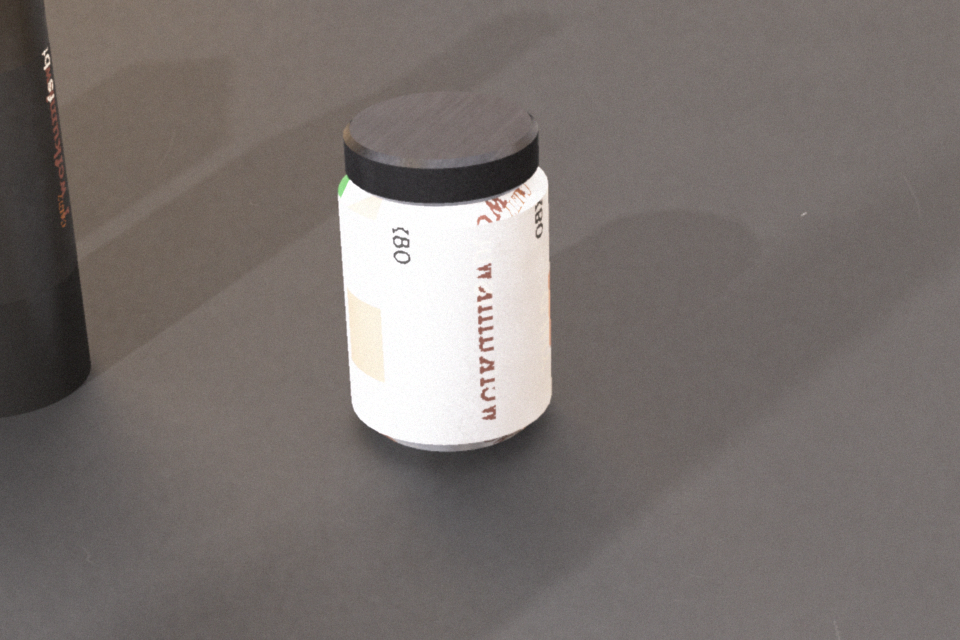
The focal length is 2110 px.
Distance of point (417, 166) from camera < 60 in? Answer yes or no. Yes.
Depth estimate for the jar at (446, 269), please. (Unit: inches) Tell me briefly. About 24.4 in.
How far does point (60, 251) lie from the point of view of this shot in inches? Tell me briefly. It's about 26.6 in away.
Let me know how far beyond point (959, 357) point (66, 157) sits along the viewing direction. (Unit: inches) Tell me briefly. Around 7.0 in, I think.
I'd like the distance from the camera to point (501, 335). (Unit: inches) Tell me briefly. The depth is 24.9 in.
Please compare point (110, 288) and point (67, 465) and say which is nearer to the camera. Tell me briefly. The closer one is point (67, 465).
